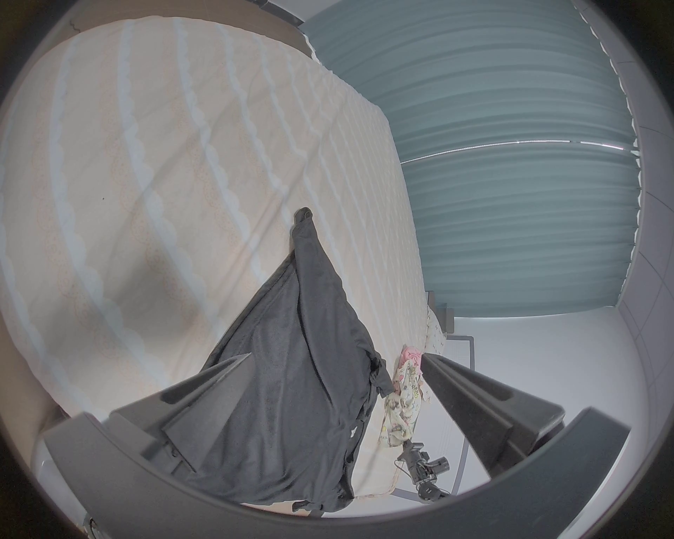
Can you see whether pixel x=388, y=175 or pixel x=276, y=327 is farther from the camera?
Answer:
pixel x=388, y=175
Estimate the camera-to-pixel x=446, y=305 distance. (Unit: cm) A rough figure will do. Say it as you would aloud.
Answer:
one hundred eighty-seven centimetres
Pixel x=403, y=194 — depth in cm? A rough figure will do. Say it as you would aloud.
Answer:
ninety-nine centimetres
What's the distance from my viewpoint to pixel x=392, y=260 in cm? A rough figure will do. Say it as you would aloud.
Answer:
sixty-six centimetres
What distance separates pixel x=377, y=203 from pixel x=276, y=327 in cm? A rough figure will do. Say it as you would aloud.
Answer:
forty-nine centimetres
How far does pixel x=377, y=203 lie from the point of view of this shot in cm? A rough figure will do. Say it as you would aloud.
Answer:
fifty-six centimetres
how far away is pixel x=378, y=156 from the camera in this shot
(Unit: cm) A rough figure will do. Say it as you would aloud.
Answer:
sixty-five centimetres
